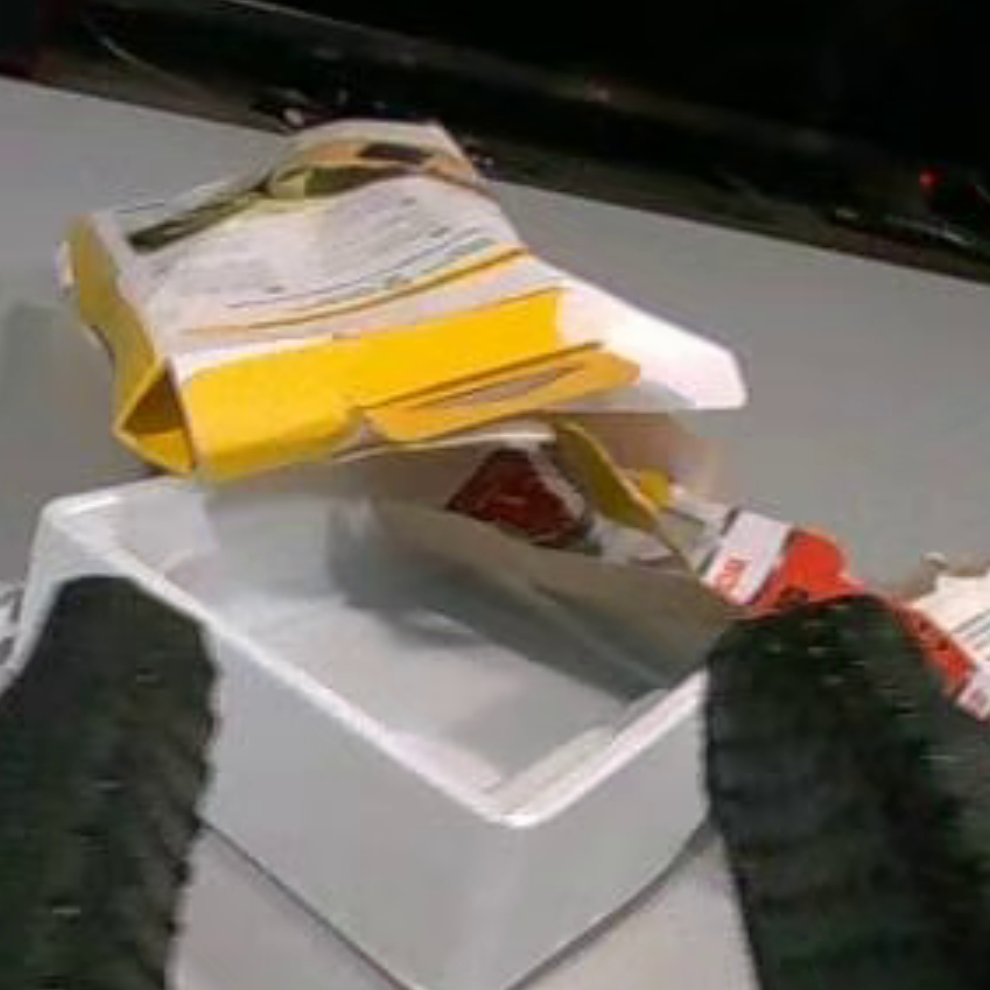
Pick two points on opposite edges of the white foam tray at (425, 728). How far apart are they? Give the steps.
True size ≈ 10.5 cm
Opposite edges: (134, 486), (631, 900)
Apparent size = √((631 - 134)² + (900 - 486)²) = 647 px
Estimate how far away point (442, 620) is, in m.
0.28
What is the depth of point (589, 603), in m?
0.26
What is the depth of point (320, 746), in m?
0.19
